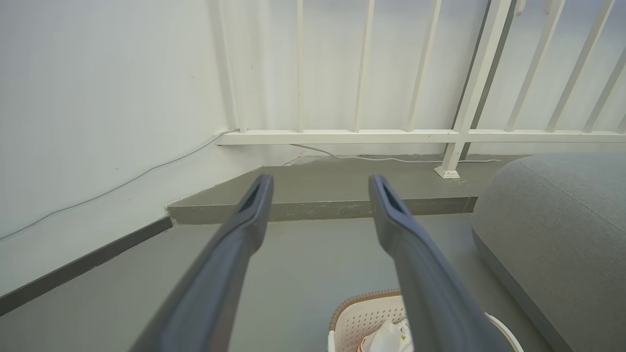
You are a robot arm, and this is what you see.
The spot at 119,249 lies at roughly 66.7 cm from the camera.
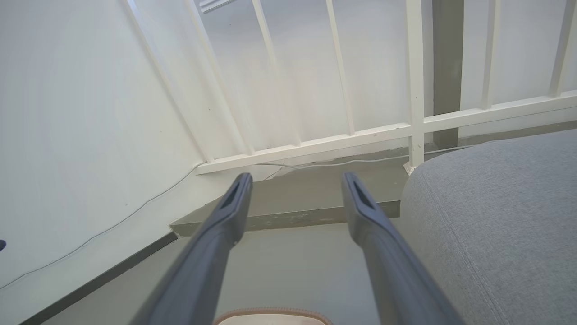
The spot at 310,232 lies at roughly 77.8 cm from the camera.
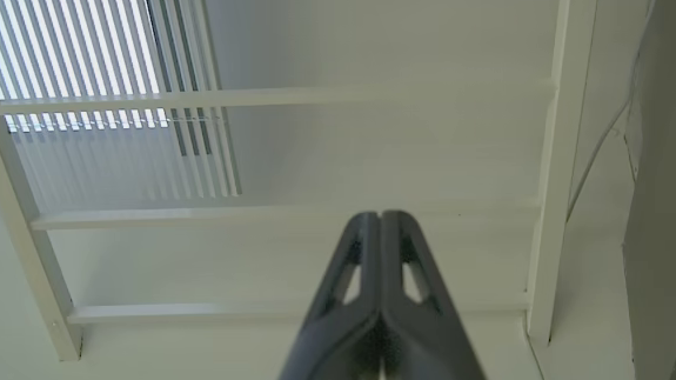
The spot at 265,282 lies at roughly 107.3 cm from the camera.
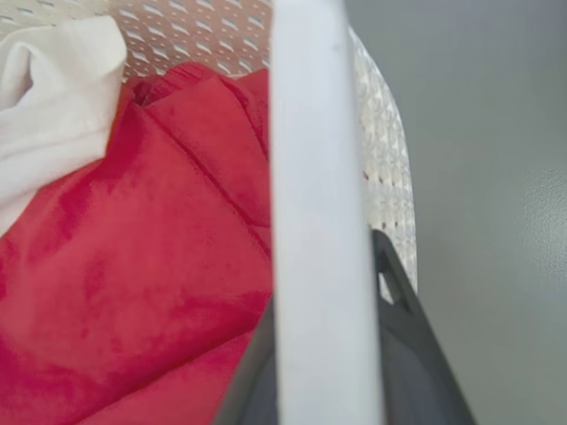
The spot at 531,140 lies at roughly 35.5 cm from the camera.
